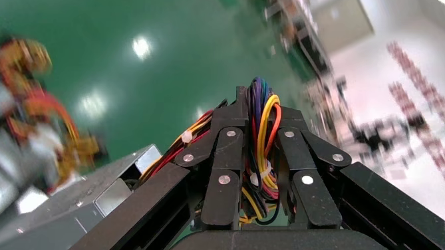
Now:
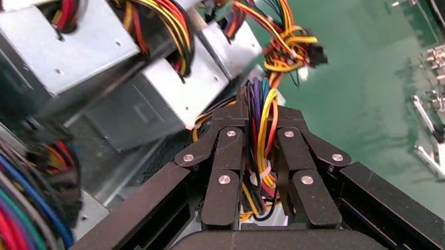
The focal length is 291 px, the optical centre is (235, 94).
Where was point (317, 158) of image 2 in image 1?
on the gripper
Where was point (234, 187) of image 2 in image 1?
on the gripper
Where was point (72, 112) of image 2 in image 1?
out of view
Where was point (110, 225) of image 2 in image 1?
on the gripper
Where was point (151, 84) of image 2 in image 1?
out of view
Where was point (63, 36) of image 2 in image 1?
out of view
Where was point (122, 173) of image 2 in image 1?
out of view
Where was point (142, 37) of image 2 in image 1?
out of view
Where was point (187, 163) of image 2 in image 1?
on the gripper
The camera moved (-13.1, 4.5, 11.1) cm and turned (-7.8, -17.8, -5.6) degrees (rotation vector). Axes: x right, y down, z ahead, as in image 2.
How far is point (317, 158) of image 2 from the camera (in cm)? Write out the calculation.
In image 1: it moves with the camera, so can't triangulate
Estimated depth ≈ 10.3 cm
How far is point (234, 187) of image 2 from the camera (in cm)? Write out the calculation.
In image 1: it moves with the camera, so can't triangulate
Estimated depth ≈ 8.4 cm
